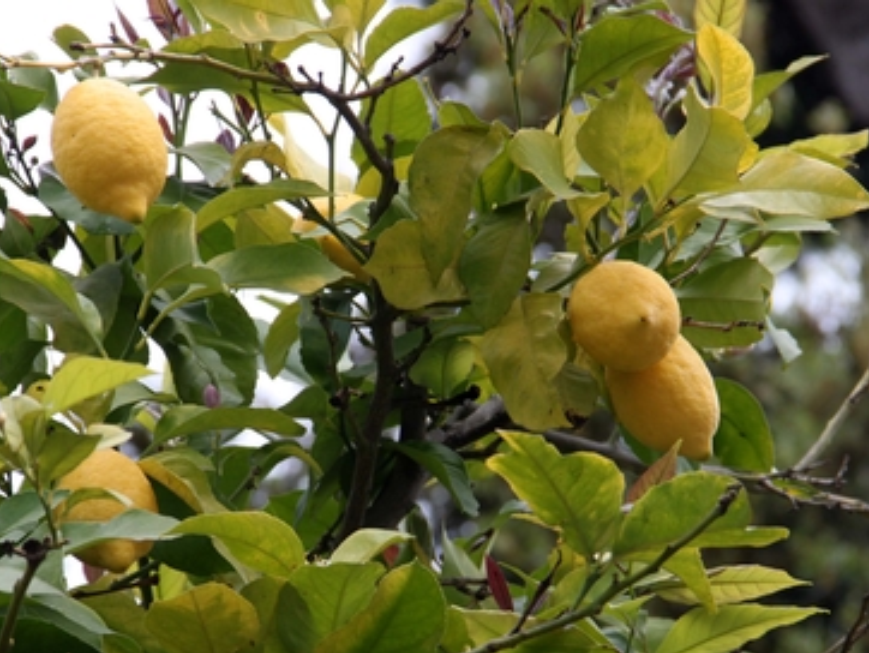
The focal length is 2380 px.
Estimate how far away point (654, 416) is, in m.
1.319
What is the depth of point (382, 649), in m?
1.169
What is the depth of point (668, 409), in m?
1.318
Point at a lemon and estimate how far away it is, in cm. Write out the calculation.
Location: (109, 150)
Edge pixels: (82, 82), (140, 219)
Apparent size = sqrt((140 - 82)^2 + (219 - 82)^2) = 149 px
True size: about 8.2 cm
Depth = focal length * true size / apparent size = 2380 * 8.2 / 149 = 131.0 cm
